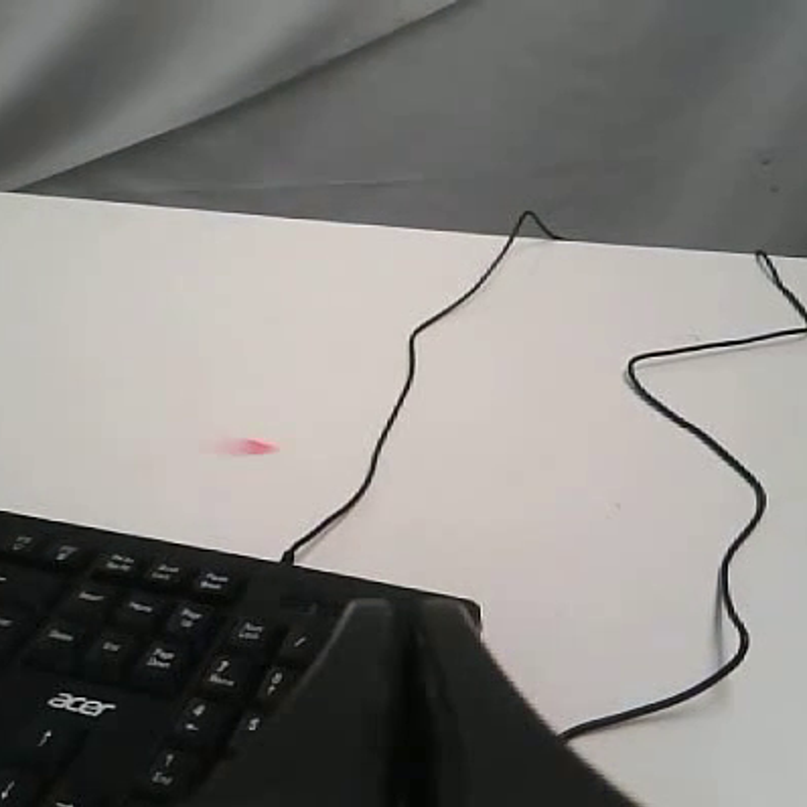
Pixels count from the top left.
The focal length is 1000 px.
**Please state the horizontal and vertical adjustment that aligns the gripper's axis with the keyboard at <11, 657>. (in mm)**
It's 126 mm to the left and 109 mm down.

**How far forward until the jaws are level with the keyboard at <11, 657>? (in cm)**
That'd be 18.8 cm.

